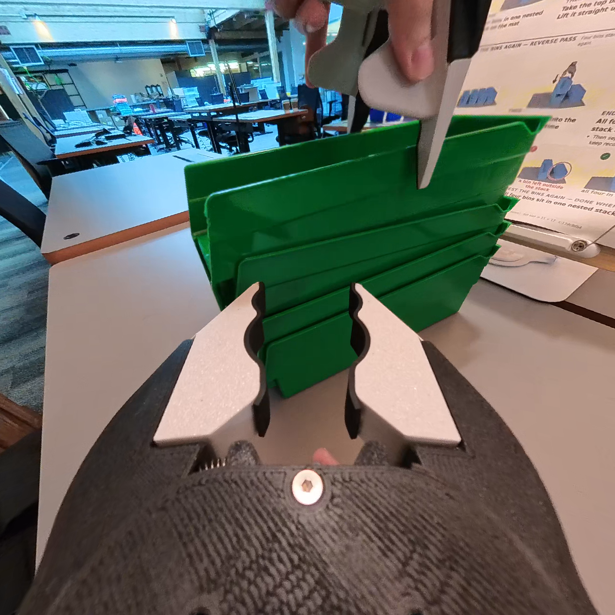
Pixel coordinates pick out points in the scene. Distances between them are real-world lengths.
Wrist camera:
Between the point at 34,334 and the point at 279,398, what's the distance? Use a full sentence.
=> The point at 34,334 and the point at 279,398 are 209.7 cm apart.
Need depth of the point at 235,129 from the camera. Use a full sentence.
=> Looking through the camera, the point at 235,129 is about 349.9 cm away.
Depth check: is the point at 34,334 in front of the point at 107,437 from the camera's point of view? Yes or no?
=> No
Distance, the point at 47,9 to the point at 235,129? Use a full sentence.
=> The actual distance between the point at 47,9 and the point at 235,129 is close to 471.7 cm.
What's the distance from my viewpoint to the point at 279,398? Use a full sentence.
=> Measured from the camera, the point at 279,398 is 28.1 cm away.
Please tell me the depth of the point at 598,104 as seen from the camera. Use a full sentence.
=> Judging by eye, the point at 598,104 is 26.6 cm from the camera.
